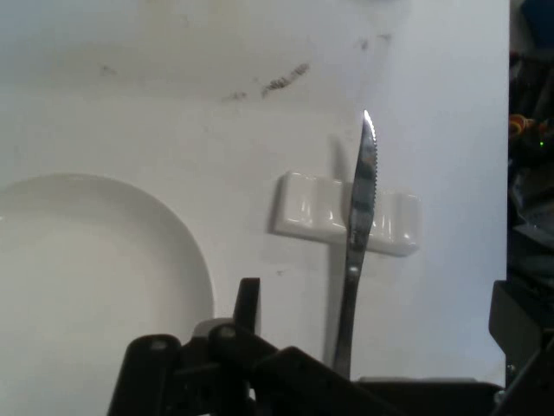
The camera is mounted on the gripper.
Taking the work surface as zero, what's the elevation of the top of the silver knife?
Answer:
Its top is 0.035 meters up.
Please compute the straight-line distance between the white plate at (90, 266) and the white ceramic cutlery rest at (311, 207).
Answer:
0.151 meters
